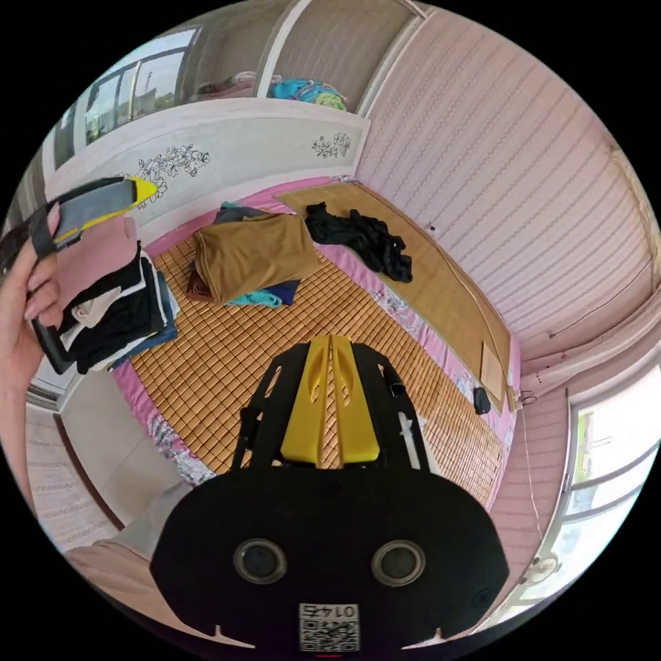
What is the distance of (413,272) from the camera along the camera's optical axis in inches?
36.33

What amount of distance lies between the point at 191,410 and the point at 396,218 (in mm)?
1457

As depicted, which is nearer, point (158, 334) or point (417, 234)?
point (158, 334)

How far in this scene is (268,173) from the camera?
70.9cm

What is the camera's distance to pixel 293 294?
0.565 meters

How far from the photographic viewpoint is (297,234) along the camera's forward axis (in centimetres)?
46.5

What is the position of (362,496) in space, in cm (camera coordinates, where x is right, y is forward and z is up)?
(0.9, 4.2, -4.3)

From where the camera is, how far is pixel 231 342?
0.507 meters

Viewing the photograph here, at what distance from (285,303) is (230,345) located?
0.675 ft

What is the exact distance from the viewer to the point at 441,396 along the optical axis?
68.8 centimetres

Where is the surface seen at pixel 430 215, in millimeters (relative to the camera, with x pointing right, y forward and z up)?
(721, 1127, 891)

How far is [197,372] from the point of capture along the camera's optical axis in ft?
1.448

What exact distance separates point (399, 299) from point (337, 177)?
3.387 feet

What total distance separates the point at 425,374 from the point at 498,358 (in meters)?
0.758

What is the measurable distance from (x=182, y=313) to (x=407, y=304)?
852mm

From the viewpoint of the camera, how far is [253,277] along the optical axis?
424mm

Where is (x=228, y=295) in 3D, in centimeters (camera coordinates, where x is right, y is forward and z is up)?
(-24.7, 42.1, 10.5)

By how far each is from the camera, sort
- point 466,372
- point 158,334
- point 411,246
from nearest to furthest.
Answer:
point 158,334
point 466,372
point 411,246

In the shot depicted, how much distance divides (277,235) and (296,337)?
11.54 inches

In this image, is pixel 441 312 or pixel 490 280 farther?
pixel 490 280

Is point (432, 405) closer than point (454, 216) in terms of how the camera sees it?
Yes

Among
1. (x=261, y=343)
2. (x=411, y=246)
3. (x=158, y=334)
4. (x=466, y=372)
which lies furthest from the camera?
(x=411, y=246)

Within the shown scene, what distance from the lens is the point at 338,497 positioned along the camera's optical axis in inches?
1.67
